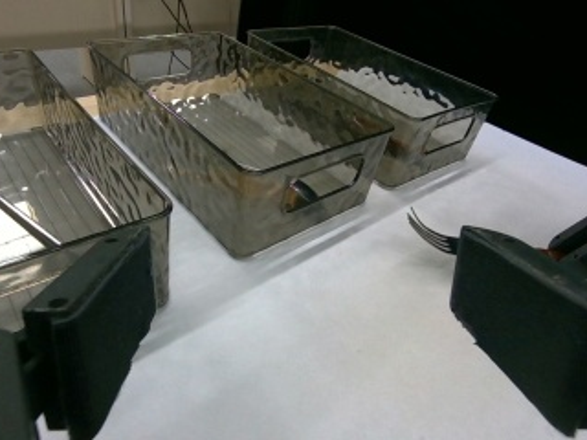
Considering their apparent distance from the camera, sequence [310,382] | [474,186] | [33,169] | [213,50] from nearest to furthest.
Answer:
[310,382] < [33,169] < [474,186] < [213,50]

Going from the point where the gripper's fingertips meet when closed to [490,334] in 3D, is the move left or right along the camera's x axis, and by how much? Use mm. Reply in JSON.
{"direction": "right", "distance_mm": 38}

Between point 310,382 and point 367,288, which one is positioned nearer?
point 310,382

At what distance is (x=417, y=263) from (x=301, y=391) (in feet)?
0.492

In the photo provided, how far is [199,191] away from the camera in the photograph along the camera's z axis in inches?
11.61

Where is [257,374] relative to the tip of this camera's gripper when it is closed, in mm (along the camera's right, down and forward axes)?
(-24, 80, 110)

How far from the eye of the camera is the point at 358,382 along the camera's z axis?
0.231 meters

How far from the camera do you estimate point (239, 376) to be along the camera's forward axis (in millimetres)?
220

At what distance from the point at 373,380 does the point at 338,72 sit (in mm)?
471

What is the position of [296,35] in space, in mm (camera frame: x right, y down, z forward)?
(3, -248, 535)

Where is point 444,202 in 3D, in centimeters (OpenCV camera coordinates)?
(14.7, -1.7, 39.7)

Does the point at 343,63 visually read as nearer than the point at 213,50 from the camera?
No

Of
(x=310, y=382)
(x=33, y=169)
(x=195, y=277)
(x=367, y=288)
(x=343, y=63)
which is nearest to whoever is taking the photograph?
(x=310, y=382)

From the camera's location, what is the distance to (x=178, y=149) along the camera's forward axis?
29.5 cm

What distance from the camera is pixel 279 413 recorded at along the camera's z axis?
0.209 m

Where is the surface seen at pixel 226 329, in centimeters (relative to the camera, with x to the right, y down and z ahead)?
(-4.1, 6.7, 24.3)

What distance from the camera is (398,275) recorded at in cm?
30.6

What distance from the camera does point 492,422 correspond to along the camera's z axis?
22.6 cm

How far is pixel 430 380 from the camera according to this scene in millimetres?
240

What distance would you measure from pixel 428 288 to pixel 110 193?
9.50 inches

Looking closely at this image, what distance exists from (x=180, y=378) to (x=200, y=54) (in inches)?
14.73

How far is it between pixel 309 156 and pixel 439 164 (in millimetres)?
225

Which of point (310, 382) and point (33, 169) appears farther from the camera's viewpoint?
point (33, 169)

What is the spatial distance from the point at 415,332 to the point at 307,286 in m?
0.077

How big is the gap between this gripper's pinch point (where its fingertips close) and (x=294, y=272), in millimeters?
179

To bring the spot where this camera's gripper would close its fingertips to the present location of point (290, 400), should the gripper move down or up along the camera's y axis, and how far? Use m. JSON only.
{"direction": "down", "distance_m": 0.090}

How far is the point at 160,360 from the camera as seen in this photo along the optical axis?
8.62 inches
